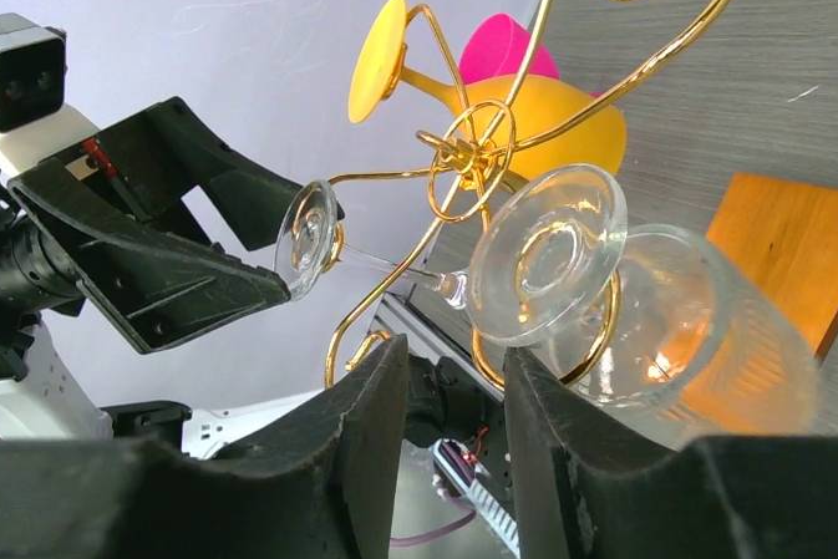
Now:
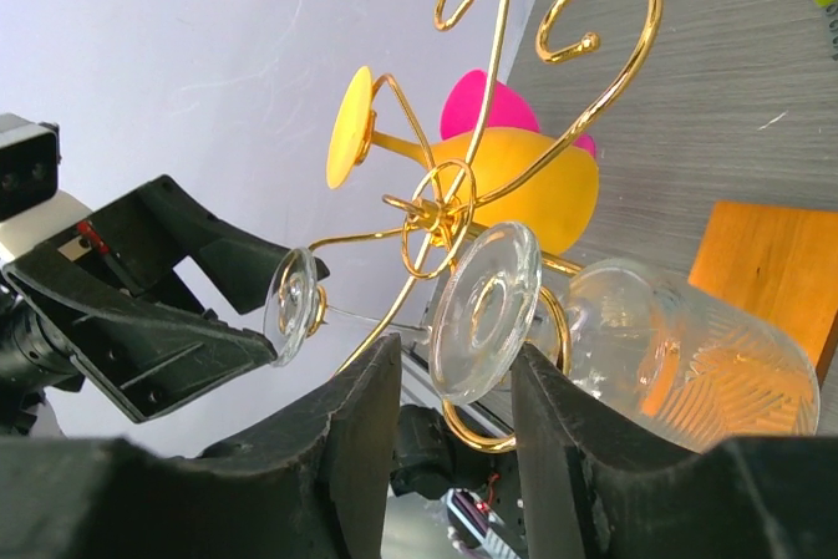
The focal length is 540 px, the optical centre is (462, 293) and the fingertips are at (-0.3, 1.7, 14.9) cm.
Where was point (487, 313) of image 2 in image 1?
[544, 259]
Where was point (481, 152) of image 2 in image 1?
[520, 95]
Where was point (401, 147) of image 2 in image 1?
[428, 86]
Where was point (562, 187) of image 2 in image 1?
[590, 143]
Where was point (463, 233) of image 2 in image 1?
[499, 177]
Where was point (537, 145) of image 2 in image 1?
[567, 96]
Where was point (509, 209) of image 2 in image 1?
[535, 160]
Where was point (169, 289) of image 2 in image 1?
[176, 219]
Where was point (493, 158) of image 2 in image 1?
[524, 106]
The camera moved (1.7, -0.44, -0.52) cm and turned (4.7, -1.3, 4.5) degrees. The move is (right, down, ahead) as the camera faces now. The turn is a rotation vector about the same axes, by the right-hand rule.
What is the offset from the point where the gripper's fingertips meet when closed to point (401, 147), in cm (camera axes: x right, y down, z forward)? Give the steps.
Same point in image 1: (428, 86)
Lens distortion: small
Corrected for the turn = (428, 86) rotated by (-4.7, 1.3, -4.5) degrees = (427, 138)
Shift in x = 427 − 401 = 26 px
Pixels from centre = 427 − 462 = -35 px
Depth = (focal length × move right − pixels from centre × move ahead) / shift = (540 × 1.7 − (-35) × (-0.52)) / 26 = (918 − 18.2) / 26 = 899.8 / 26 = 34.6 cm
Right of the camera = (x − centre x) × depth / focal length = (401 − 462) × 34.6 / 540 = -3.9 cm
Down from the camera = (y − centre y) × depth / focal length = (147 − 293) × 34.6 / 540 = -9.4 cm
Offset = (right, down, depth) − fingertips = (-3.9, -9.4, 34.6) − (-0.3, 1.7, 14.9) = (-3.6, -11.1, 19.7) cm
Is that point where the fingertips would close? no
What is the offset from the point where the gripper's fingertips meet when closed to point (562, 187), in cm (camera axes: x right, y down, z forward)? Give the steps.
Same point in image 1: (590, 143)
Lens distortion: small
Corrected for the turn = (590, 143) rotated by (-4.7, 1.3, -4.5) degrees = (590, 179)
Shift in x = 590 − 562 = 28 px
Pixels from centre = 590 − 462 = 128 px
Depth = (focal length × move right − pixels from centre × move ahead) / shift = (540 × 1.7 − 128 × (-0.52)) / 28 = (918 − (-66.56)) / 28 = 984.56 / 28 = 35.2 cm
Right of the camera = (x − centre x) × depth / focal length = (562 − 462) × 35.2 / 540 = 6.5 cm
Down from the camera = (y − centre y) × depth / focal length = (187 − 293) × 35.2 / 540 = -6.9 cm
Offset = (right, down, depth) − fingertips = (6.5, -6.9, 35.2) − (-0.3, 1.7, 14.9) = (6.8, -8.6, 20.3) cm
Is that point where the fingertips would close? no
